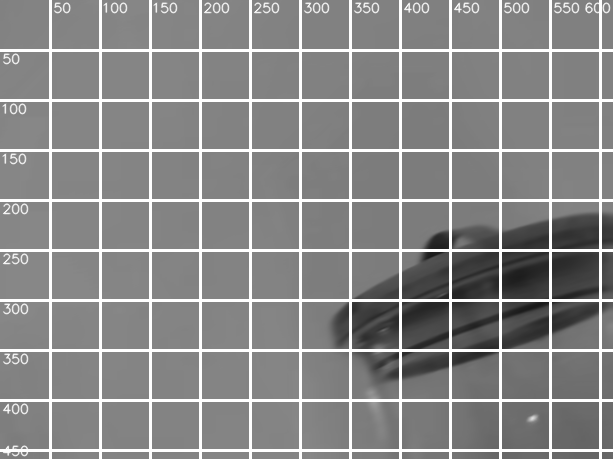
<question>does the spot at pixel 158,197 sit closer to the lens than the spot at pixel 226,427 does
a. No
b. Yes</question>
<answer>a. No</answer>
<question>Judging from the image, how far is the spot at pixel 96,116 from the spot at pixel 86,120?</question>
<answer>0.01m</answer>
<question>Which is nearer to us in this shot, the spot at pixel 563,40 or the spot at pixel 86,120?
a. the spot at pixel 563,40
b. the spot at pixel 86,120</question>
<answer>a. the spot at pixel 563,40</answer>
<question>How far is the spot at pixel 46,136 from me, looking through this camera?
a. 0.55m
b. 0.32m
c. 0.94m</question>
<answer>a. 0.55m</answer>
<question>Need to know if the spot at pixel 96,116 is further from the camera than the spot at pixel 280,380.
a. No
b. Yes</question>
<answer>b. Yes</answer>
